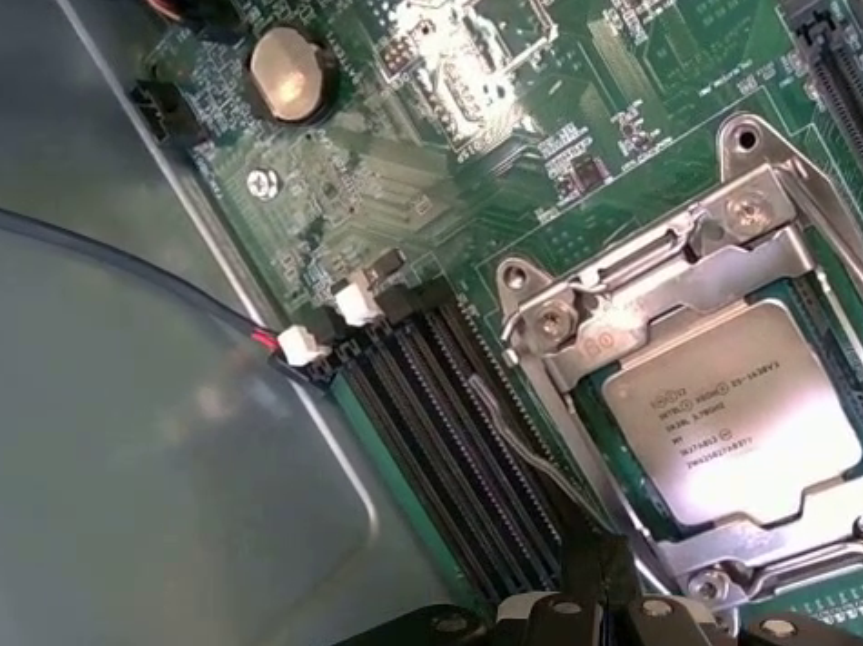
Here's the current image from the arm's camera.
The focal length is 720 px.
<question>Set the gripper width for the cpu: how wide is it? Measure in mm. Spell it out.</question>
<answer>forty-three millimetres</answer>
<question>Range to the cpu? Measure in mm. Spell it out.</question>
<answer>one hundred forty-six millimetres</answer>
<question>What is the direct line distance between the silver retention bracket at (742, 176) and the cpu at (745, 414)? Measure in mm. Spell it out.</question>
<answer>forty-seven millimetres</answer>
